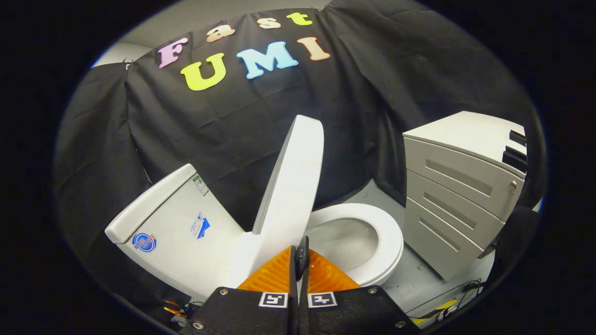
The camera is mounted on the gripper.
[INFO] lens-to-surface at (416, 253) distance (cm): 49.2
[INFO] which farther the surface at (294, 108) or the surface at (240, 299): surface at (294, 108)
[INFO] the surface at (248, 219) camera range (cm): 112.2
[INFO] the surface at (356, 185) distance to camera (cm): 125.4
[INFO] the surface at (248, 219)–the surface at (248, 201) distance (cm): 16.7
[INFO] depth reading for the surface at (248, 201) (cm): 108.8
